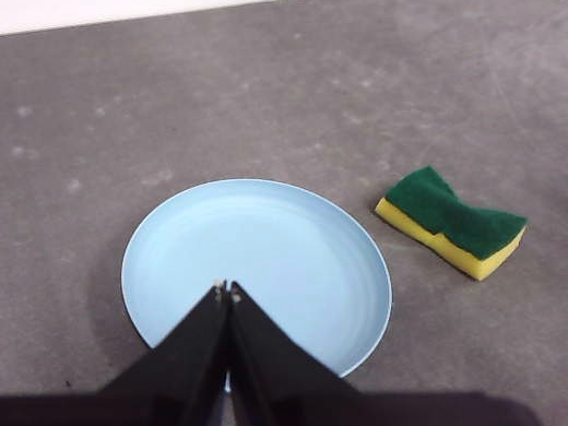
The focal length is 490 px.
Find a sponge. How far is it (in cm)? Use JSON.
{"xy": [474, 238], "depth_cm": 41.1}
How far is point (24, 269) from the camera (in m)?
0.395
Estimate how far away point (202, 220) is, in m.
0.436
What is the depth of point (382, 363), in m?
0.354
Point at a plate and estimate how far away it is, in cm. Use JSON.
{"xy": [307, 262], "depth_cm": 41.0}
